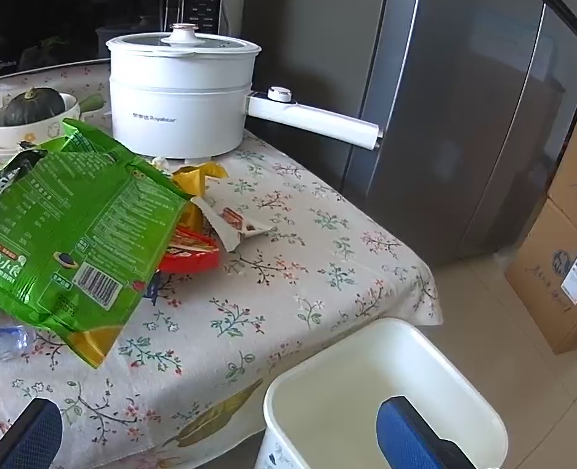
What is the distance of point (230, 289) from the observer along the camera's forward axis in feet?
1.153

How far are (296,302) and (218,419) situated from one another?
137 mm

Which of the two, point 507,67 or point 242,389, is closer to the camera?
point 242,389

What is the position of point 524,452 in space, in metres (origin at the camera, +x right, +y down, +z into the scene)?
(0.528, 0.417, 0.590)

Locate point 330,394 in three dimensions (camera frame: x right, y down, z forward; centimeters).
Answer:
(6.0, 20.3, 45.9)

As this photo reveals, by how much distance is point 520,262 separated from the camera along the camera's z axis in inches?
40.24

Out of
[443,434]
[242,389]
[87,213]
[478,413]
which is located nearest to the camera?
[87,213]

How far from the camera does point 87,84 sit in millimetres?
625

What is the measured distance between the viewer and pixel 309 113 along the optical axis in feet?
1.784

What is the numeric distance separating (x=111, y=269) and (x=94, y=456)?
0.150 meters

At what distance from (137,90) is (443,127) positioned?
0.520 meters

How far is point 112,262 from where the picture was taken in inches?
9.98

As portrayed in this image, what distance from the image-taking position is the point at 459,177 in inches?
30.37

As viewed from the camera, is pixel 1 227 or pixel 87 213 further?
pixel 87 213

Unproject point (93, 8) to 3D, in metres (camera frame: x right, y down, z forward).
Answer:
(-0.321, -0.427, 0.531)

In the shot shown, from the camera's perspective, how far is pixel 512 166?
876 millimetres

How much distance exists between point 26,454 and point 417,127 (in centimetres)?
67.0

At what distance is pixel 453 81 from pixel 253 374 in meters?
0.589

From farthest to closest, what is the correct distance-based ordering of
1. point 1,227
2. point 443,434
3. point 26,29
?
point 26,29
point 443,434
point 1,227

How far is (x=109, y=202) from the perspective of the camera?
0.279m

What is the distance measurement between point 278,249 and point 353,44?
425 millimetres

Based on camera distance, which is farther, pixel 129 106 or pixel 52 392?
pixel 129 106

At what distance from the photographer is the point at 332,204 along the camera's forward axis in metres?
0.527
